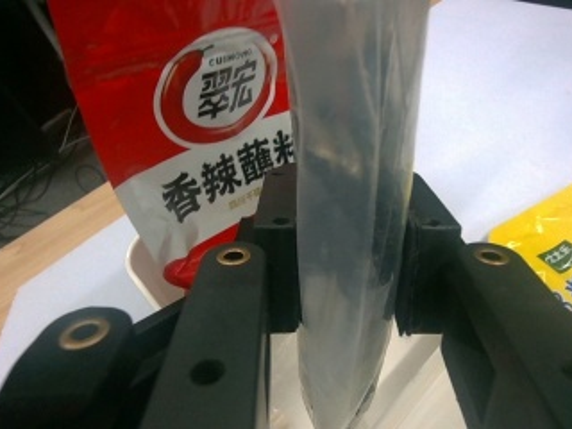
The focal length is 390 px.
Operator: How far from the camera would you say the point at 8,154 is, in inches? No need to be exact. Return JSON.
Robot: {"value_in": 65}
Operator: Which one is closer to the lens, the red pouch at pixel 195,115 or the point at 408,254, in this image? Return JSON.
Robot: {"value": "point at 408,254"}
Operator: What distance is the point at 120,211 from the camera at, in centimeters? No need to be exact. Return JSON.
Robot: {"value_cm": 44}
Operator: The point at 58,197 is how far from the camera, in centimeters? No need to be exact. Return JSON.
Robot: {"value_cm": 157}
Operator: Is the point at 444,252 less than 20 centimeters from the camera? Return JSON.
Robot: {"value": true}
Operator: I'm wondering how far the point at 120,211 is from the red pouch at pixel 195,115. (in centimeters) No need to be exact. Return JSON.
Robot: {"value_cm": 26}
